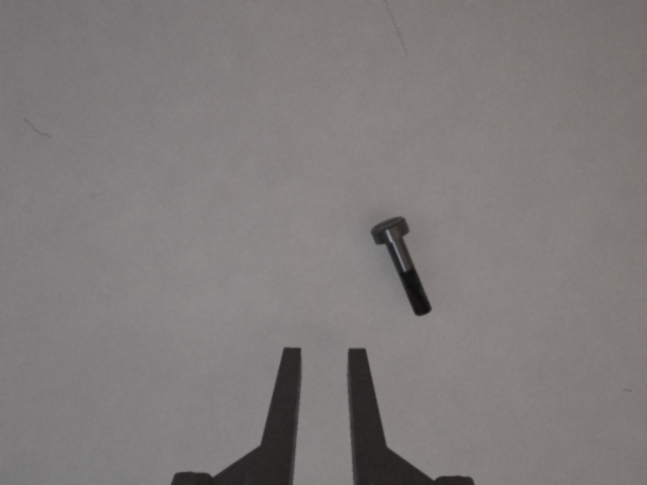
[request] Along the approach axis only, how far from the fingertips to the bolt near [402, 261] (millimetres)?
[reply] 14 mm
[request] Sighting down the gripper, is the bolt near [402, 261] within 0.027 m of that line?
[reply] No
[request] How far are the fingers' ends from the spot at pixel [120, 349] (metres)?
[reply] 0.075 m
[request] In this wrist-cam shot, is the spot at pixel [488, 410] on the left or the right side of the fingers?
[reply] Right
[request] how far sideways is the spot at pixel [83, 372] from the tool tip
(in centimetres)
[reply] 8.8 cm left
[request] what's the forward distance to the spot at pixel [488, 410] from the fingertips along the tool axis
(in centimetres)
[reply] 0.8 cm
